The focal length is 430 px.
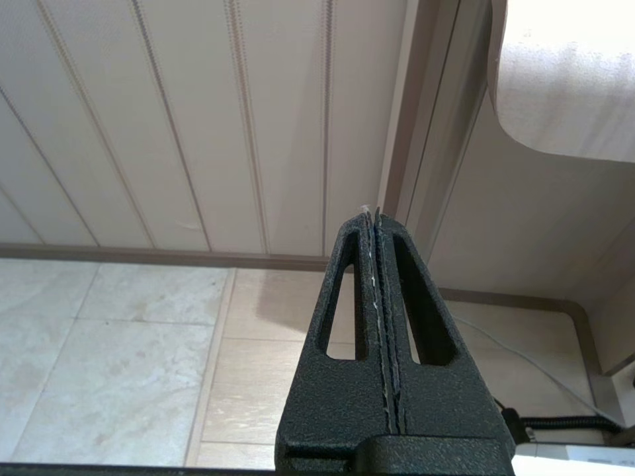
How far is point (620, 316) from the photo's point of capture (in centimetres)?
80.3

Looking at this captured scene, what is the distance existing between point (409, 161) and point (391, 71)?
0.470 feet

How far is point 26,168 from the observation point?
85.7 centimetres

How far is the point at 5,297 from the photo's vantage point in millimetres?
1007

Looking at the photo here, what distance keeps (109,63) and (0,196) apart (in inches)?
19.32

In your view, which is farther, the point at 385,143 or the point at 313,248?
the point at 313,248

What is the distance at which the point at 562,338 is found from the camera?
2.855 ft

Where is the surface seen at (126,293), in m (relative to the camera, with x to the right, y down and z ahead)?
(-0.439, 0.127, 0.998)

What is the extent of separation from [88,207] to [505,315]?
3.023 ft

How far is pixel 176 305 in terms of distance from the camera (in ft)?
3.19

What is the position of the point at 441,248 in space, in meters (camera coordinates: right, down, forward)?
(0.243, 0.021, 0.837)

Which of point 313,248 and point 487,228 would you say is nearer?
point 487,228

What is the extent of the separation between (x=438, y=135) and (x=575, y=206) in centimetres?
28.6

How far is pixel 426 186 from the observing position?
27.88 inches

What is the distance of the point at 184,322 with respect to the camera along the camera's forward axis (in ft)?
3.10

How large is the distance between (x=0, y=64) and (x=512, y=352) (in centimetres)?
102.7

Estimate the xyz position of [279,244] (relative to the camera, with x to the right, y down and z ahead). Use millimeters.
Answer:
(-86, 15, 972)

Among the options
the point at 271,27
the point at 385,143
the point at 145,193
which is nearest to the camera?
the point at 271,27

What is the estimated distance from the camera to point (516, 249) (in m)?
0.81

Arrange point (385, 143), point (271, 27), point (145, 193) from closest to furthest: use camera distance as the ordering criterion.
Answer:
point (271, 27) < point (385, 143) < point (145, 193)

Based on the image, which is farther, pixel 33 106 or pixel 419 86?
pixel 33 106

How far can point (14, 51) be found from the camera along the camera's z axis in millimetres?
651

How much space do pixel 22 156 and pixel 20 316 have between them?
0.37m
